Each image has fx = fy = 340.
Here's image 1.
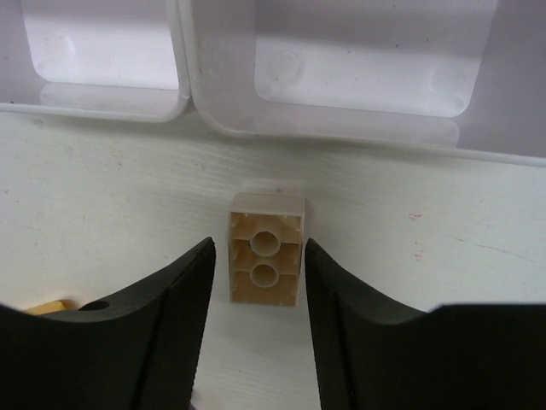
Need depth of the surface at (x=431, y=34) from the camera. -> 0.125 m or so.
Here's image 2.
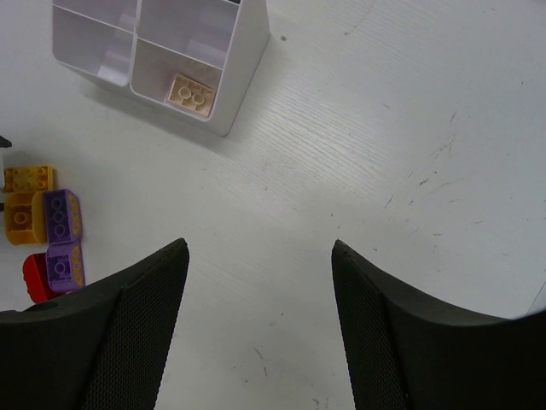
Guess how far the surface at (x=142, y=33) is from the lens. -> The depth is 0.322 m.
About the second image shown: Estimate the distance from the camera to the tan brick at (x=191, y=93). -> Around 0.384 m.
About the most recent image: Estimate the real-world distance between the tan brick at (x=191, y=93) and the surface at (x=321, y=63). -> The distance is about 0.156 m.
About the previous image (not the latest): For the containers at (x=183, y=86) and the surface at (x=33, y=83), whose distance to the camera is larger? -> That would be the surface at (x=33, y=83).
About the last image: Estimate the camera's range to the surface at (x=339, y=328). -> Maybe 0.383 m.
